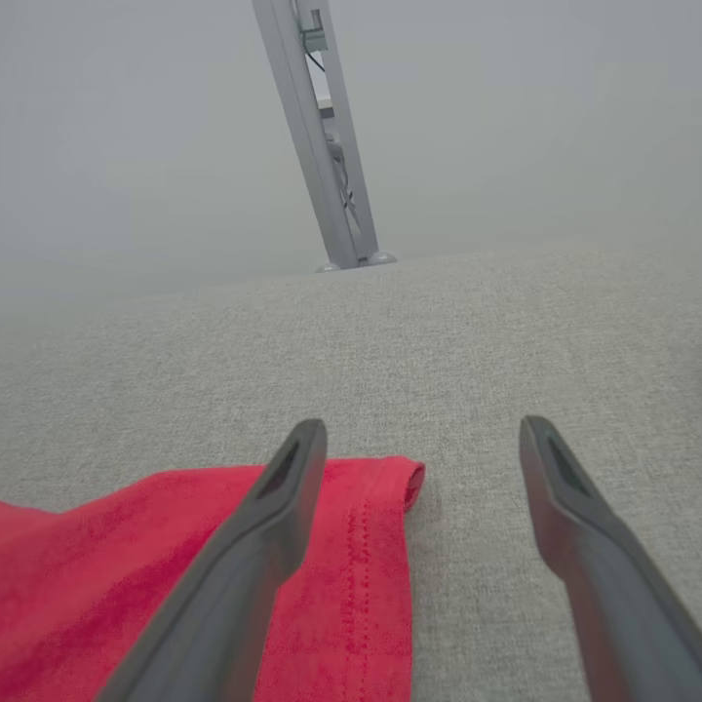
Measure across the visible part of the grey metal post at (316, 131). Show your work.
Actual size ≈ 7.2 cm
Edges: (291, 138), (352, 122)
Apparent size = √((352 − 291)² + (138 − 122)²) = 63 px
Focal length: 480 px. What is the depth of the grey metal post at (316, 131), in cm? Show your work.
Depth = focal length × actual size ÷ apparent size = 480 × 7.2 ÷ 63 = 54.9 cm
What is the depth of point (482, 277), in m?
0.30
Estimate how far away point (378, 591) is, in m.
0.14
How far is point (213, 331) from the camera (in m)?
0.29
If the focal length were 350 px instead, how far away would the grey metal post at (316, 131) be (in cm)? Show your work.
Depth = focal length × actual size ÷ apparent size = 350 × 7.2 ÷ 63 = 40.0 cm
